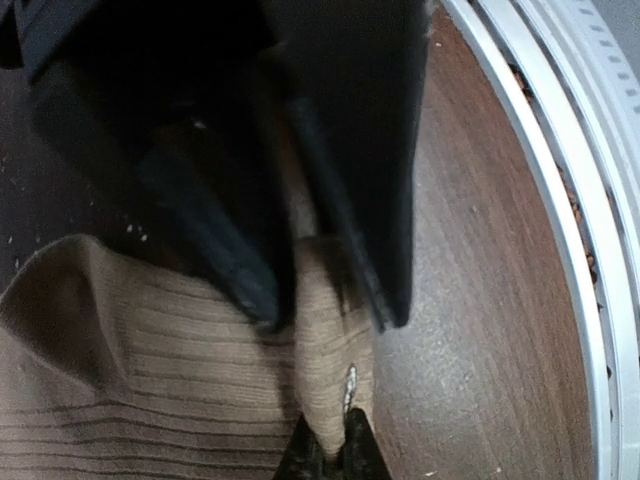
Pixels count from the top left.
the spot at 542,175 distance from lens: 116 mm
viewer distance to the spot at 516,95: 117 mm
the spot at 350,442 distance from the spot at 412,149: 91 mm
farther one between the spot at 332,386 and the spot at 412,149: The spot at 412,149
